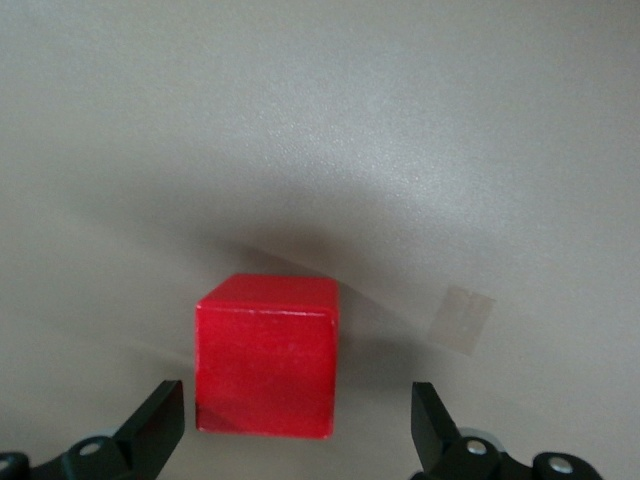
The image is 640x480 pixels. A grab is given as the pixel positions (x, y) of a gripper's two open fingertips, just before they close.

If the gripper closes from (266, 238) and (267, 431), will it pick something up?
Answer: Yes

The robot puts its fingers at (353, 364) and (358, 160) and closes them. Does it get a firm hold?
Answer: No

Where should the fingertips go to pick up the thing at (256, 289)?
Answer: [[192, 336], [361, 342]]

